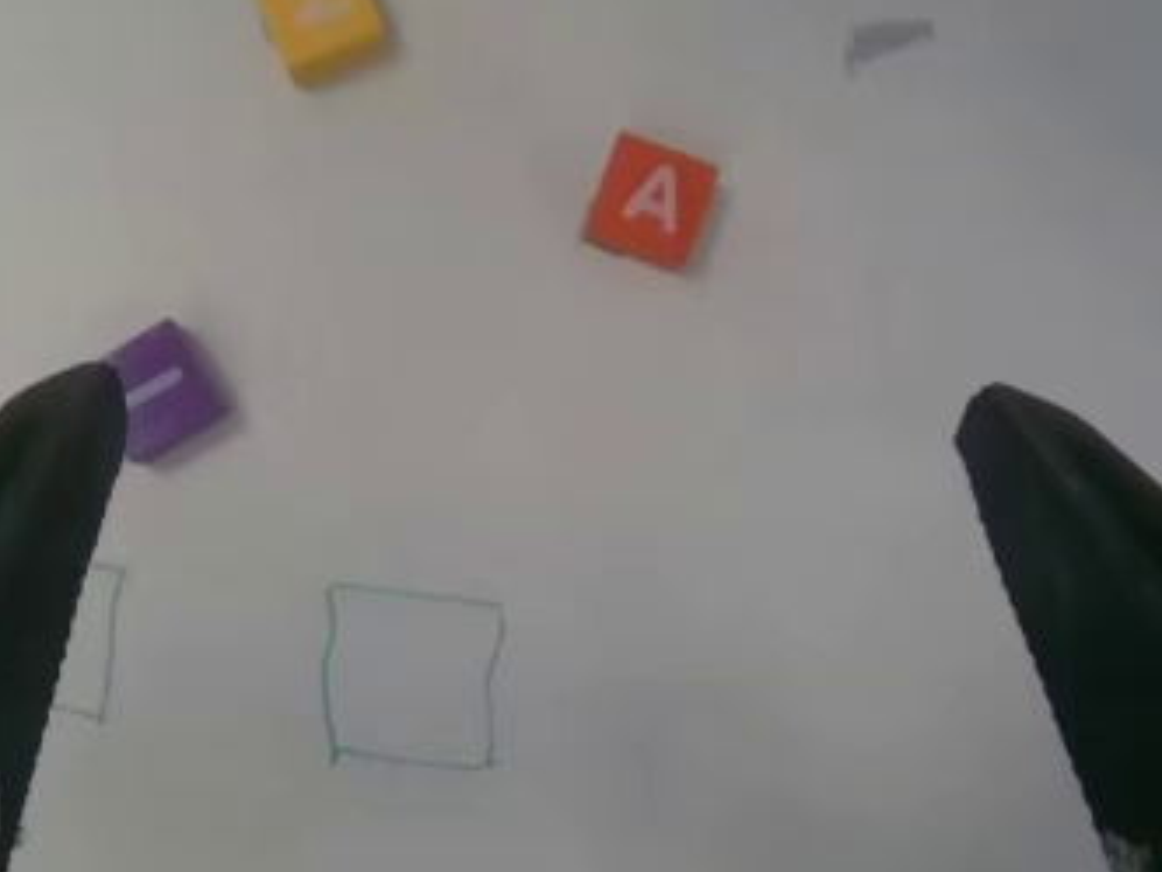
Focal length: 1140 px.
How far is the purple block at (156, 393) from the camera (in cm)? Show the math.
Physical size ~ 3.0 cm
Edge pixels: (129, 343), (181, 439)
Size in the image = sqrt((181 - 129)**2 + (439 - 343)**2) = 109 px
Distance = focal length * physical size / size in the image = 1140 * 3.0 / 109 = 31.4 cm
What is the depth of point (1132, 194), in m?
0.34
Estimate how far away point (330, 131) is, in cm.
33.3
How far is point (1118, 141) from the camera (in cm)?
33.9
